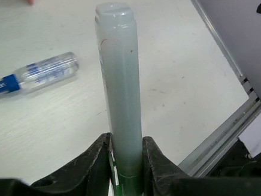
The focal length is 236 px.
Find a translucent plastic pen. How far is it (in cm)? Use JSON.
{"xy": [120, 88], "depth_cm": 9.6}
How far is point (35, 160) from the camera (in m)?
0.329
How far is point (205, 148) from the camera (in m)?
0.479
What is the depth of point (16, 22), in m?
0.359
